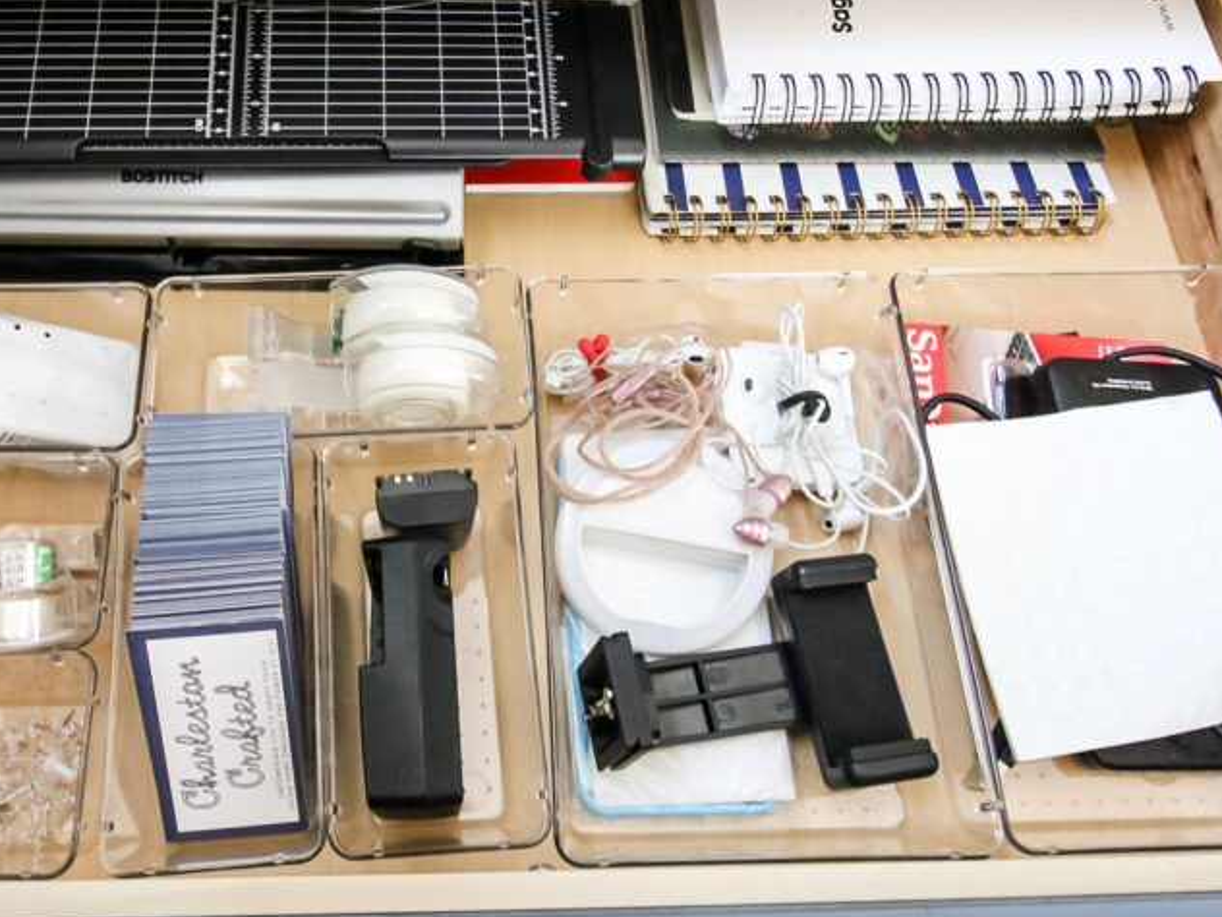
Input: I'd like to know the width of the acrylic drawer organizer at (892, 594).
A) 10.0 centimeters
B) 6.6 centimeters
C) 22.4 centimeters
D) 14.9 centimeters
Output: D) 14.9 centimeters
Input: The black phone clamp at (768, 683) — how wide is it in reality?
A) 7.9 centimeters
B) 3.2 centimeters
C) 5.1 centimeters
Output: A) 7.9 centimeters
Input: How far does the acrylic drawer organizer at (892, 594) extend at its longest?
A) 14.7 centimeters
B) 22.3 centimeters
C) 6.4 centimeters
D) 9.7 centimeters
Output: B) 22.3 centimeters
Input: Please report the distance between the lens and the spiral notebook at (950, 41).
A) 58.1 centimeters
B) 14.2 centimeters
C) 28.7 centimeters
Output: A) 58.1 centimeters
